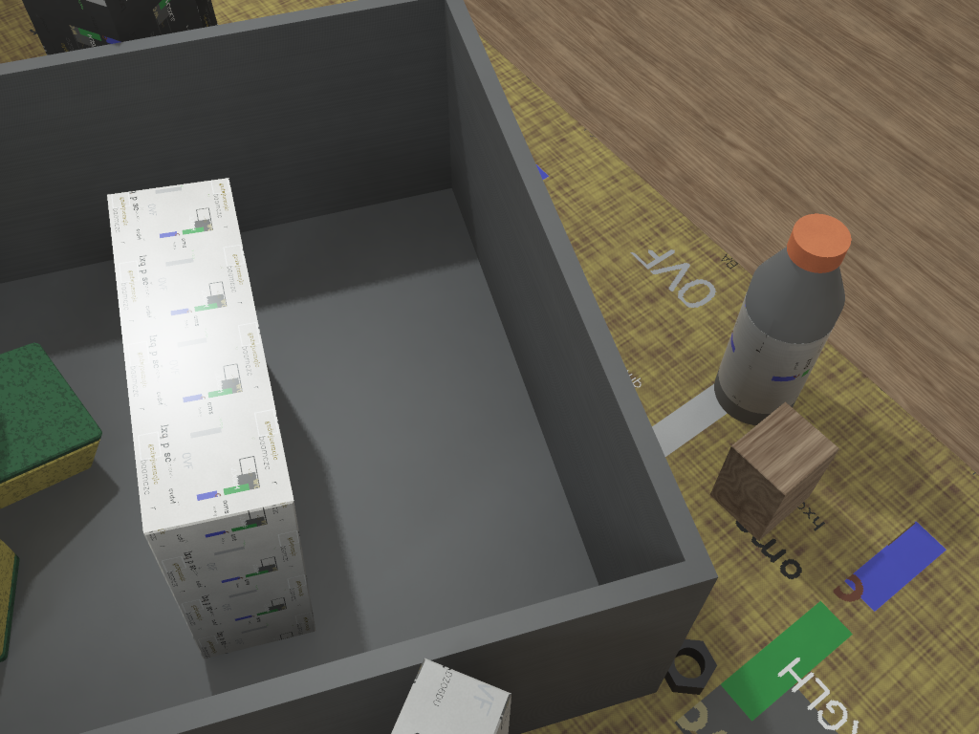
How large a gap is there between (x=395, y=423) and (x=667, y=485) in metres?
0.249

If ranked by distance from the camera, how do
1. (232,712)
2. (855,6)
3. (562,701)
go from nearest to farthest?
(232,712)
(562,701)
(855,6)

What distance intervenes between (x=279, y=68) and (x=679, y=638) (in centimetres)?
40.8

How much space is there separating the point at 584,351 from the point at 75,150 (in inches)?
14.11

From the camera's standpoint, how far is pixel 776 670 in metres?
0.541

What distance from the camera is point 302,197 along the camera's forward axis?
2.295 feet

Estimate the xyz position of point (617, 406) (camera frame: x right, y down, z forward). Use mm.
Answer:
(57, 18, 440)

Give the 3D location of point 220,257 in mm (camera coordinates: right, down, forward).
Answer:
(-135, -55, 491)

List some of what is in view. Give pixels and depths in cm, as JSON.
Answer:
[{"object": "block", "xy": [772, 470], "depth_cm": 53.9}, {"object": "nut", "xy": [705, 665], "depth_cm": 53.0}]

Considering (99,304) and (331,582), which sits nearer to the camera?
(331,582)

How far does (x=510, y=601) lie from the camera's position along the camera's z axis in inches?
22.02

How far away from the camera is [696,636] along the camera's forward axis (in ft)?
1.810

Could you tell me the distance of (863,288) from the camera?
172.9cm

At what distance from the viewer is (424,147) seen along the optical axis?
2.277 ft

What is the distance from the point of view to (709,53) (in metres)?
2.073

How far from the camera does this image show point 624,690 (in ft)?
1.670

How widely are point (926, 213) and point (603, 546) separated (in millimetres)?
1548

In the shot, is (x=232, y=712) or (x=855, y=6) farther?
(x=855, y=6)
